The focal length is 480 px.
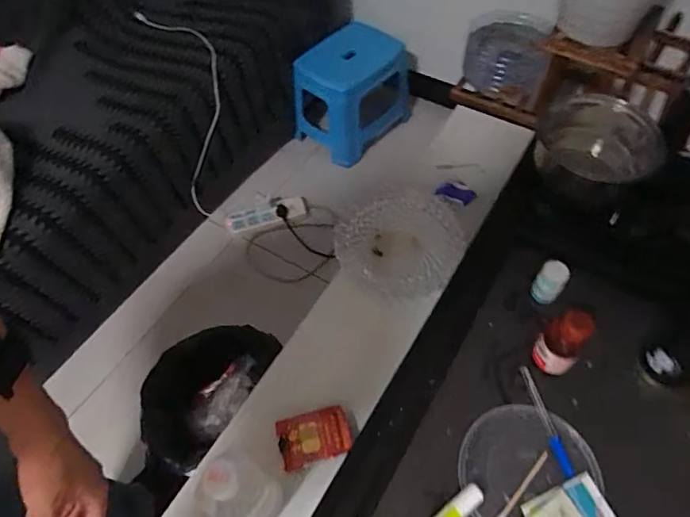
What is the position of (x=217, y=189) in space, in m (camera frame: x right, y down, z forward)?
(-0.392, -0.215, 1.508)

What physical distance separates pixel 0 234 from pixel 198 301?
1.539ft

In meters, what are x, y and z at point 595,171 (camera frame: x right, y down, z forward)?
(0.333, -0.116, 0.635)

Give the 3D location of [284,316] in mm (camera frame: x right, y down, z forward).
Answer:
(-158, 153, 1278)

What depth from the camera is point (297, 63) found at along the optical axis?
1.400 m

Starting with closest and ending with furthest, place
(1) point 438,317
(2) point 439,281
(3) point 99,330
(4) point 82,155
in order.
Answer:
(1) point 438,317 → (2) point 439,281 → (4) point 82,155 → (3) point 99,330

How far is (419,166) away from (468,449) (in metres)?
0.977

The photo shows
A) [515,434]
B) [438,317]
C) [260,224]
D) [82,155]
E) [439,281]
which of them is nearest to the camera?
[515,434]

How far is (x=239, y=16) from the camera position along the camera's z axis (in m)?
1.370

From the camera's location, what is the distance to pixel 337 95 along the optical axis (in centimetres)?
141.1

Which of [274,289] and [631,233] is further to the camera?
[274,289]

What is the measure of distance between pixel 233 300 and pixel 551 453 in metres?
0.942

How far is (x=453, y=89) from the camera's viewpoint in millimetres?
1374

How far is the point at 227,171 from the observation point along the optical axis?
4.919ft

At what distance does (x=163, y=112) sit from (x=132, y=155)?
0.151 meters

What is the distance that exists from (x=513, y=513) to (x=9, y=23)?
1.606m

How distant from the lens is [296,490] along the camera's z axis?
1.765 feet

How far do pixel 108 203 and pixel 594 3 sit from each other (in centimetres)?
114.5

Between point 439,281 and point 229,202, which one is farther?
point 229,202

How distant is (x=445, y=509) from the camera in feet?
1.544

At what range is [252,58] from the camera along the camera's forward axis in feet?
4.390

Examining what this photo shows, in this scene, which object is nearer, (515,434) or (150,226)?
(515,434)

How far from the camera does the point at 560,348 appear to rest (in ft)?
1.701
